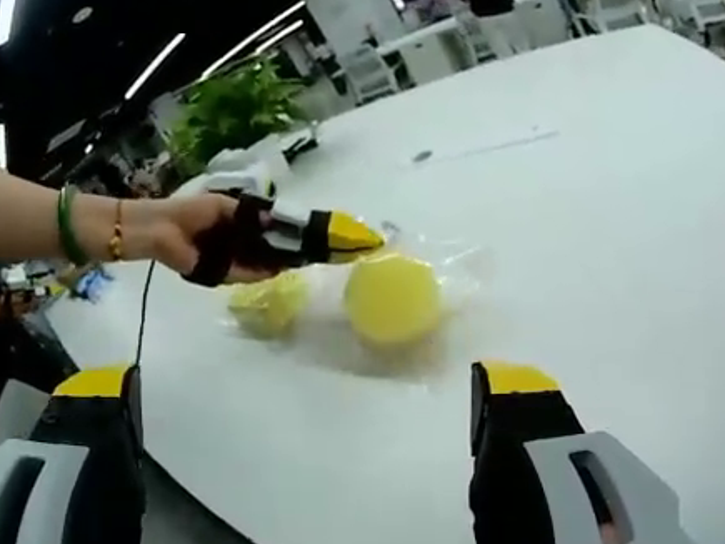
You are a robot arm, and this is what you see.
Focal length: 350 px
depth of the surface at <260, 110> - 745 mm
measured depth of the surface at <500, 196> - 405 mm
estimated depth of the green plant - 714 mm
